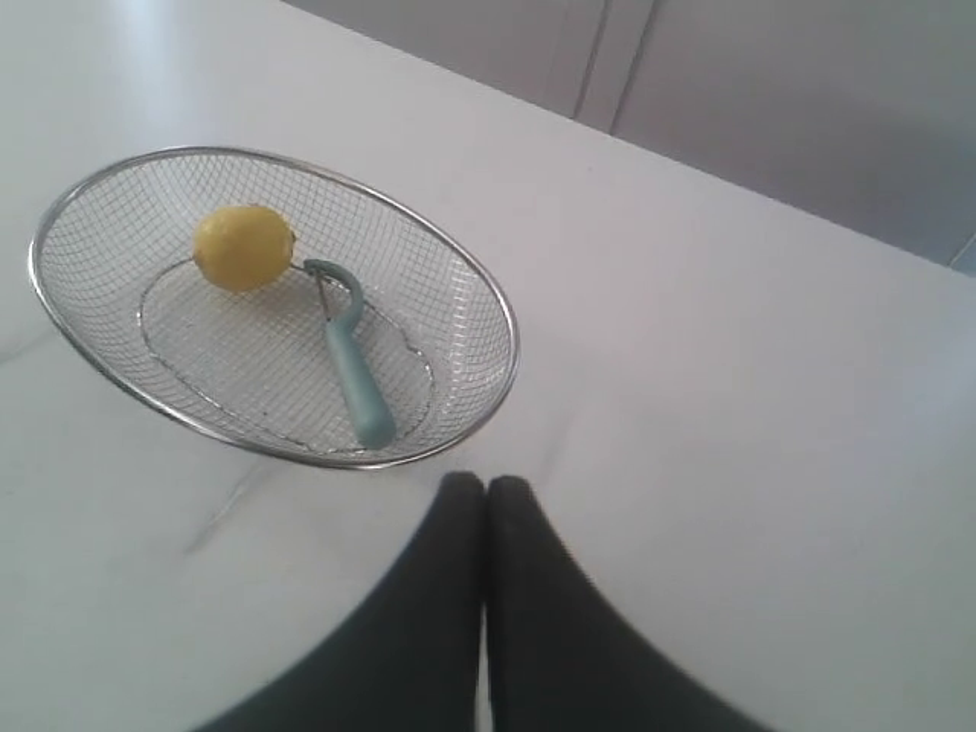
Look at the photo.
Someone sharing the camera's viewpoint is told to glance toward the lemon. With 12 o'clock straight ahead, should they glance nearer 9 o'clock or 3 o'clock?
9 o'clock

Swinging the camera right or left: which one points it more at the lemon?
left

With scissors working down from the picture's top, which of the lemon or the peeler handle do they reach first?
the lemon

